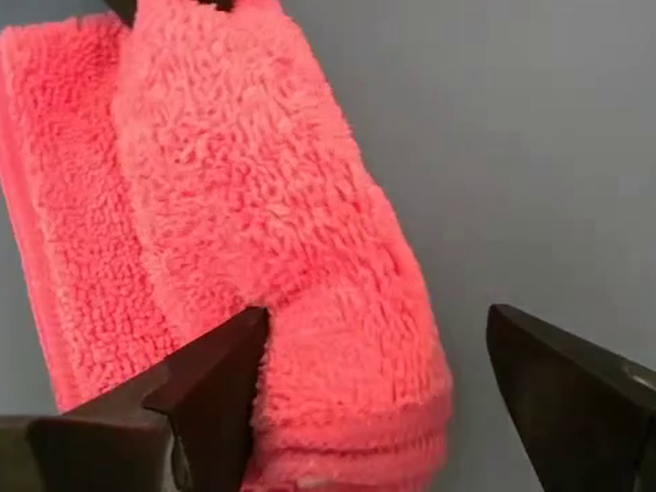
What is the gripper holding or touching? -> Its left jaw seems to be touching the fluffy coral-red cloth.
From the camera's point of view, which is nearer: the point at 377,30 or the point at 351,291? Answer in a sentence. -> Between the point at 351,291 and the point at 377,30, the nearer to the camera turns out to be the point at 351,291.
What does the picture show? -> A fluffy coral-red cloth lies folded over on a plain grey surface, with dark gripper jaws at the lower left and right.
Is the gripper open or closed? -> The gripper is open.
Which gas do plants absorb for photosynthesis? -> Carbon dioxide
